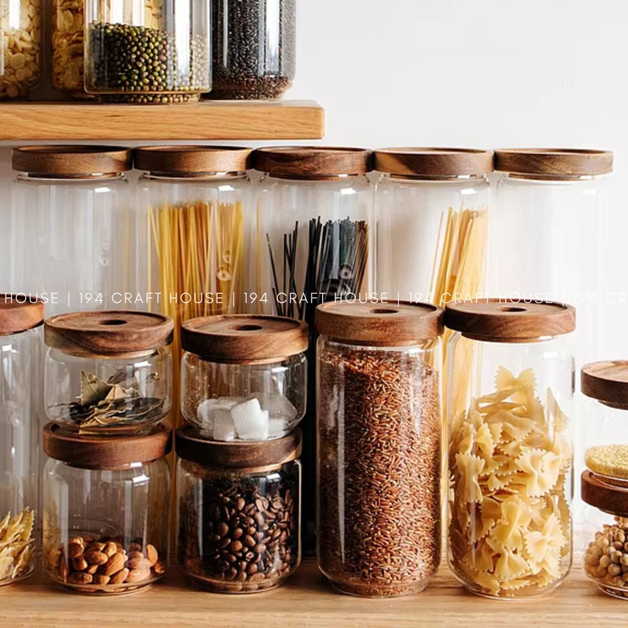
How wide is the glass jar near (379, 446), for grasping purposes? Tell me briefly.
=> 0.09 m wide.
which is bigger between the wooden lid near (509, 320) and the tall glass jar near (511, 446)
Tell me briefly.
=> I'd go with the tall glass jar.
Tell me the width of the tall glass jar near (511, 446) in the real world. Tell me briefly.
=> It's about 0.09 m across.
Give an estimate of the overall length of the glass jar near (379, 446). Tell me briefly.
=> Around 0.22 m long.
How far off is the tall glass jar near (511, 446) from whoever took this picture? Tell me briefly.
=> The camera is 1.29 m from the tall glass jar near (511, 446).
